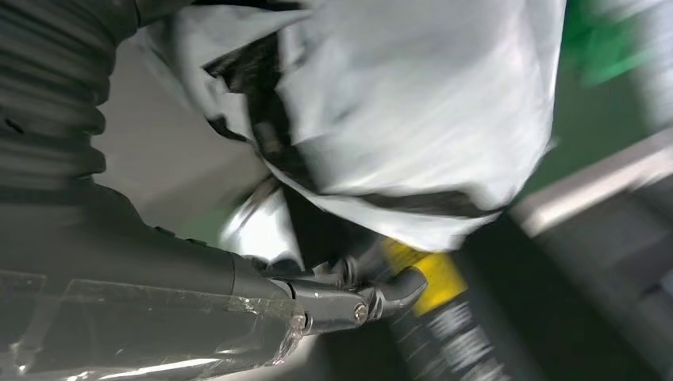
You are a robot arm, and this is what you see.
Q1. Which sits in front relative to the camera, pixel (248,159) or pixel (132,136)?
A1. Pixel (132,136).

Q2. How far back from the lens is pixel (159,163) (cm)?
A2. ~30.9 centimeters.

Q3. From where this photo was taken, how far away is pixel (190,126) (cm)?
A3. ~29.4 centimeters.

